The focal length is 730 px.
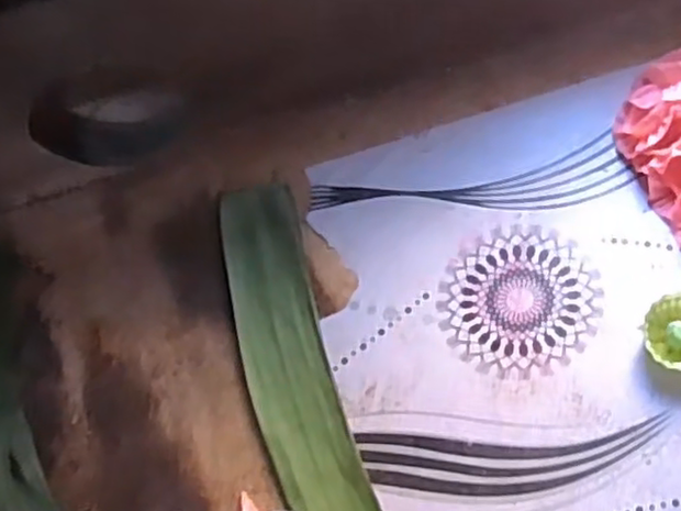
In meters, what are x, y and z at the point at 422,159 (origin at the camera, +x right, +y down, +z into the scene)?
(0.078, -0.084, 0.670)

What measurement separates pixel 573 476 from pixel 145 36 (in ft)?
1.61

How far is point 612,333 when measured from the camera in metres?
0.56

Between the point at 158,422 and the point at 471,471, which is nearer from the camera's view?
the point at 471,471

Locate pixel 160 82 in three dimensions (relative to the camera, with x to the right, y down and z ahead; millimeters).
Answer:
(-138, -140, 691)

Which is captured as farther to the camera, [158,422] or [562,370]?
[158,422]

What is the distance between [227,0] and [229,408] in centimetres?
32.4

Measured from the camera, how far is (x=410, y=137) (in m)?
0.68

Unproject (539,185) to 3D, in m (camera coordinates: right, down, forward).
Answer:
(0.175, -0.062, 0.628)

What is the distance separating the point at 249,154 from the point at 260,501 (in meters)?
0.30

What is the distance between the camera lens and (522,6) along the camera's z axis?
0.61 metres

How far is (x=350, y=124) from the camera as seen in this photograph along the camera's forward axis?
68.2 cm

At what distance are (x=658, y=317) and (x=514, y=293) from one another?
0.391 feet

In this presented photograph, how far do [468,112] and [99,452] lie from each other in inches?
16.55

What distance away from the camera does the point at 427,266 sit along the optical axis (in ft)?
2.05

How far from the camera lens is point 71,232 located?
732 mm

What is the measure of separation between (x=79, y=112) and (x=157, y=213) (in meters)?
0.10

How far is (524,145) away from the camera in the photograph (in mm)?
647

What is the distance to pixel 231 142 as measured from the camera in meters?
0.70

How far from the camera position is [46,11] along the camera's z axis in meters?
0.67
